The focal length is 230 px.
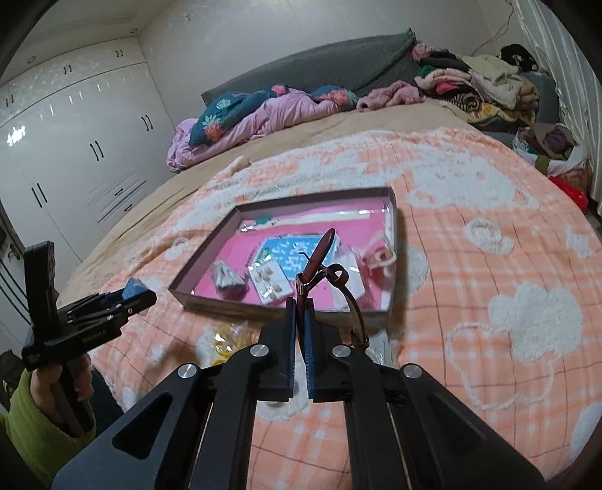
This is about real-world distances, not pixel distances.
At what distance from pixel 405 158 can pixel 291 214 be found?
1.068 ft

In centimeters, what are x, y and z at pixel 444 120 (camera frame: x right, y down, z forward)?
(59.0, -51.7, 69.6)

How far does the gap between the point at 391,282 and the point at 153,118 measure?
10.404 ft

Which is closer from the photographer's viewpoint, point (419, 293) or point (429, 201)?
point (419, 293)

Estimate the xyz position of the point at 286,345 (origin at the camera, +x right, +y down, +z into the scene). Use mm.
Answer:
(-5, 38, 85)

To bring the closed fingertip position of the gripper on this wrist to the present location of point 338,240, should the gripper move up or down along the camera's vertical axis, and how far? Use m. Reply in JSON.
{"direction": "up", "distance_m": 0.047}

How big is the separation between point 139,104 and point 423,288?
10.502 feet

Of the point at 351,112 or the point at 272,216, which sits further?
the point at 351,112

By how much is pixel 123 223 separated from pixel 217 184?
2.548ft

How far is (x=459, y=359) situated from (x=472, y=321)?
0.137 ft

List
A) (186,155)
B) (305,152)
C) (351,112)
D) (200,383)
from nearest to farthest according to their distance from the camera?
(200,383)
(305,152)
(351,112)
(186,155)

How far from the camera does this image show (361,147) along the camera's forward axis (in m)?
0.635

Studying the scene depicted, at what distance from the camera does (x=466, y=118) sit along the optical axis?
99.1cm

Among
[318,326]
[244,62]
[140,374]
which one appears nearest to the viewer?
[318,326]

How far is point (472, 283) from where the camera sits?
19.5 cm

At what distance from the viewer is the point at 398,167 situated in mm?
467

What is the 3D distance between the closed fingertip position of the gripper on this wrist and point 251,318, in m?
0.150

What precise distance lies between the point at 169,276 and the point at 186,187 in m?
0.802

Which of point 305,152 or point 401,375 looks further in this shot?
point 305,152

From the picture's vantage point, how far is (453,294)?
0.645 ft

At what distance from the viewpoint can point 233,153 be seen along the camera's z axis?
1.309 meters

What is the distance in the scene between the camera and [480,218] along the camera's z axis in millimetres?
260

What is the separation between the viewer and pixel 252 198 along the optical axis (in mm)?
561

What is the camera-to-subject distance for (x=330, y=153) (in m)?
0.660

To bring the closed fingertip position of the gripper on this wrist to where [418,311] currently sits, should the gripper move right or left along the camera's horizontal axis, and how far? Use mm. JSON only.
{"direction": "right", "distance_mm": 118}

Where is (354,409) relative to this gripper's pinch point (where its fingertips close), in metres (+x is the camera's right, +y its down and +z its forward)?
(0.015, 0.010, -0.076)

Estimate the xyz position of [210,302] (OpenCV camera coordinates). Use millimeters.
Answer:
(-112, 69, 269)
